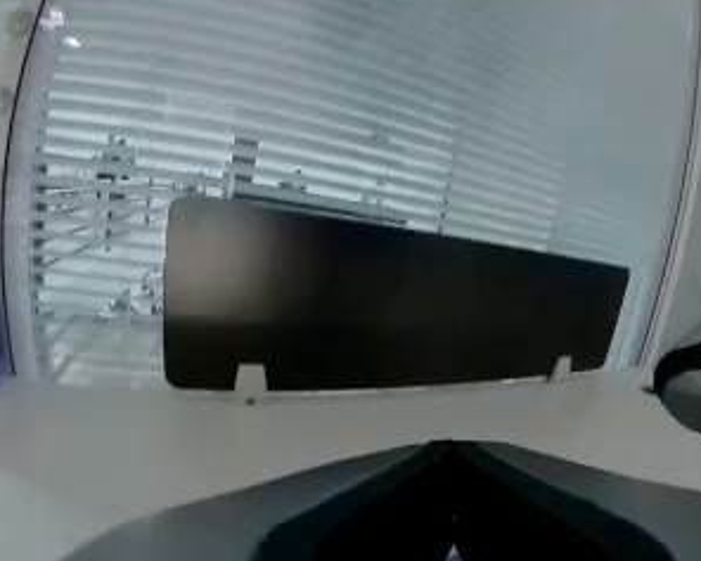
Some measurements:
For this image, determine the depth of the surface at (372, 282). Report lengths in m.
0.442
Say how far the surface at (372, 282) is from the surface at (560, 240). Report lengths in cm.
33.3
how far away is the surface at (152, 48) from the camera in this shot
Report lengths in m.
0.350
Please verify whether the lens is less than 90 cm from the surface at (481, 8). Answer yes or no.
yes
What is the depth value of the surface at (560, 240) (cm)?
52.0
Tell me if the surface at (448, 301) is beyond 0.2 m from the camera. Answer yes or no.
yes
